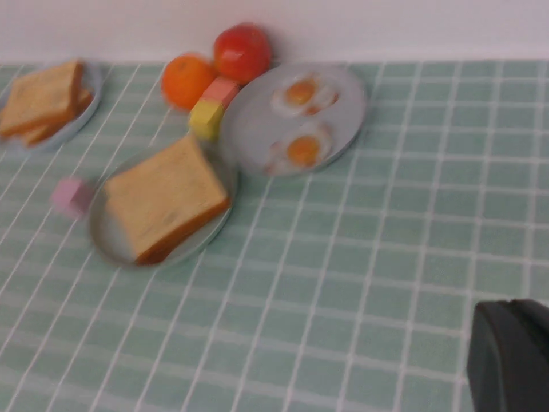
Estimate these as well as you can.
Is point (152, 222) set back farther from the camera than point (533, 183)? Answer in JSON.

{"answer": true}

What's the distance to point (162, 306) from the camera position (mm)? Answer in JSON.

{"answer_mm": 571}

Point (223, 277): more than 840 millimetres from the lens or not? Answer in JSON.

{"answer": false}

